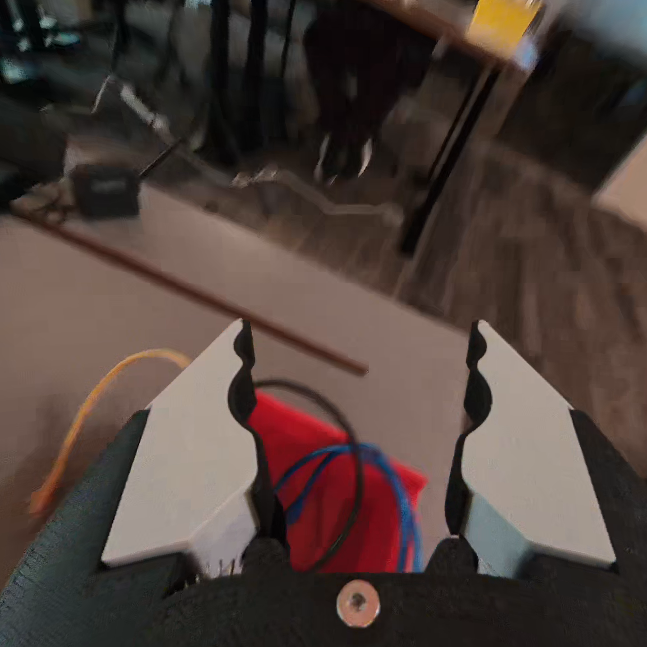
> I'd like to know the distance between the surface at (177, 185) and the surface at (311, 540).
about 1.80 m
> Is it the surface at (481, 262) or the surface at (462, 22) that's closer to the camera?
the surface at (462, 22)
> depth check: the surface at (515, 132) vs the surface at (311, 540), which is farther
the surface at (515, 132)
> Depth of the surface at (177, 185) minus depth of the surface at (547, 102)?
about -1.21 m
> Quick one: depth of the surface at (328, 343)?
about 0.53 m
